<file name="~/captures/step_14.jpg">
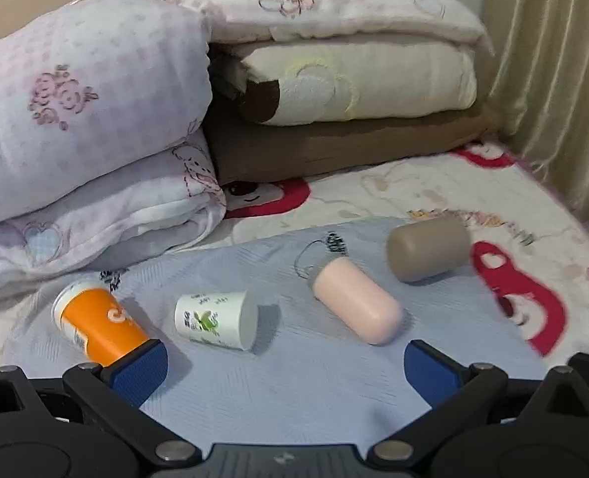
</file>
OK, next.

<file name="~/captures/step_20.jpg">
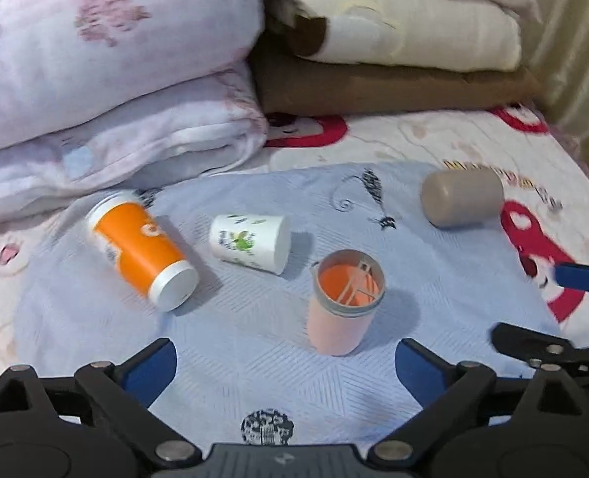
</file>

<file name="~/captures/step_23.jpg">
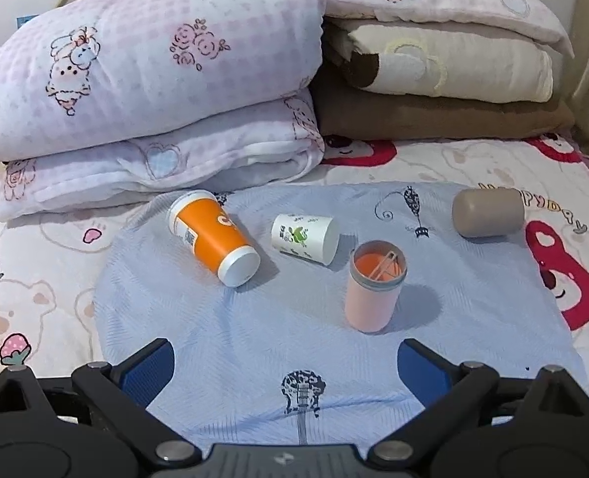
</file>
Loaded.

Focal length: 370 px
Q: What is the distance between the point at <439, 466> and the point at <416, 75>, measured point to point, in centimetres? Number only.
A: 69.6
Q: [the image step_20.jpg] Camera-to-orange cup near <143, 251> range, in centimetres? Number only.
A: 36.5
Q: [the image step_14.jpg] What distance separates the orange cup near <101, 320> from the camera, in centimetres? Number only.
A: 35.2
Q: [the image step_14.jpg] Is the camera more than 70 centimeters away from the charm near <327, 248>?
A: no
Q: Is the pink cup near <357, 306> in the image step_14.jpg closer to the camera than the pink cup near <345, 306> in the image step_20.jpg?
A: no
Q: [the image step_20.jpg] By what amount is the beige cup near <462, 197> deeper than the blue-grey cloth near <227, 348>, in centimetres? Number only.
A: 7.5
